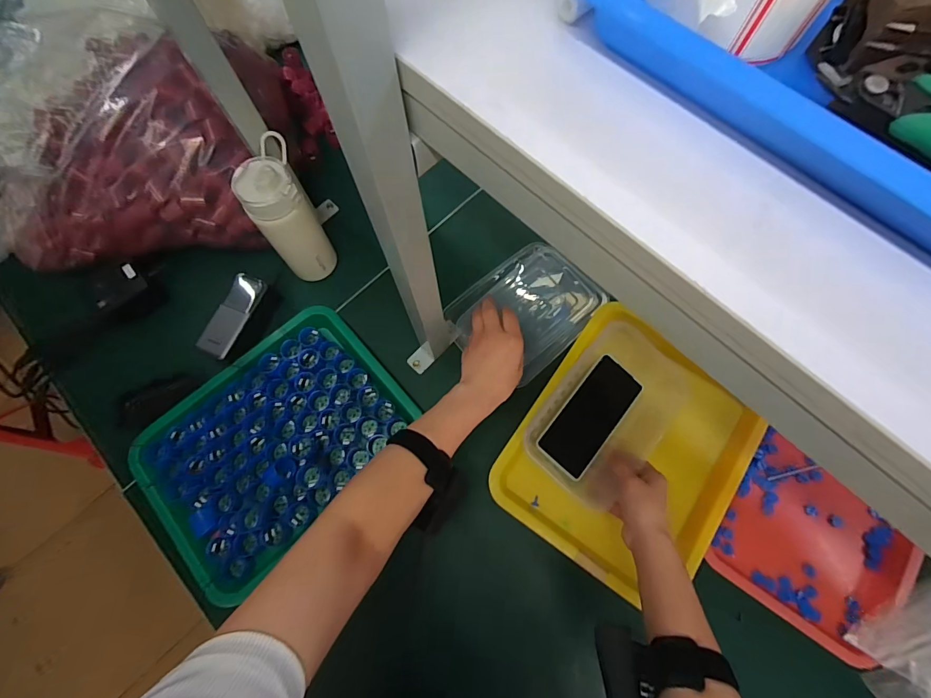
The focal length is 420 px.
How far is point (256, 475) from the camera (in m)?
0.54
